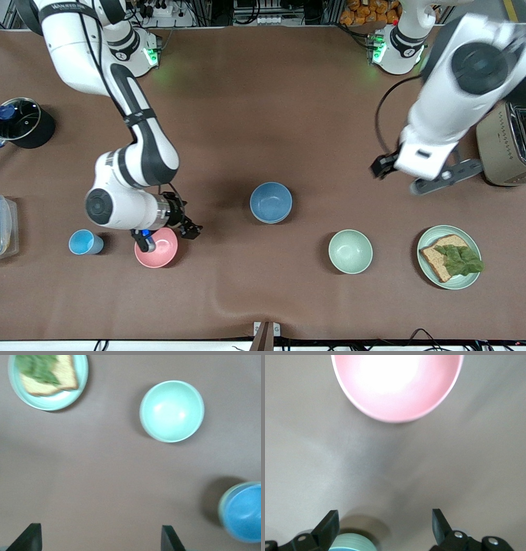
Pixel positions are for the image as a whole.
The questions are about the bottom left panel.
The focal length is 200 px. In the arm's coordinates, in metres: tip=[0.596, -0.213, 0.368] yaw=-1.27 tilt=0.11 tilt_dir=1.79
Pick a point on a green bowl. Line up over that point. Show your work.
Green bowl: pixel (221, 508)
Spot straight below the gripper: (126, 471)
Offset right in the image ≈ 0.223 m
Offset up in the image ≈ -0.081 m
Image right, in the arm's axes = (cos(yaw), sin(yaw)) = (cos(-1.27), sin(-1.27)) = (0.296, -0.955)
Image up, in the arm's axes = (-sin(yaw), cos(yaw)) = (0.955, 0.296)
Move = offset right × image right + offset up × image up = 0.223 × (0.296, -0.955) + (-0.081) × (0.955, 0.296) = (-0.011, -0.237) m
Goal = tip + move = (0.596, -0.213) + (-0.011, -0.237) = (0.585, -0.450) m
Length of the move = √((-0.011)² + (-0.237)²) = 0.237 m
Lined up before the move (within 0.02 m)? 0.237 ≥ 0.02, so no
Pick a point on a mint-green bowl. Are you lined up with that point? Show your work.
Mint-green bowl: pixel (171, 410)
Spot straight below the gripper: (126, 471)
Offset right in the image ≈ 0.114 m
Offset up in the image ≈ 0.152 m
Image right, in the arm's axes = (cos(yaw), sin(yaw)) = (cos(-1.27), sin(-1.27)) = (0.296, -0.955)
Image up, in the arm's axes = (-sin(yaw), cos(yaw)) = (0.955, 0.296)
Move = offset right × image right + offset up × image up = 0.114 × (0.296, -0.955) + 0.152 × (0.955, 0.296) = (0.179, -0.064) m
Goal = tip + move = (0.596, -0.213) + (0.179, -0.064) = (0.775, -0.277) m
Length of the move = √(0.179² + (-0.064)²) = 0.190 m
Lined up (within 0.02 m)? 0.190 ≥ 0.02, so no
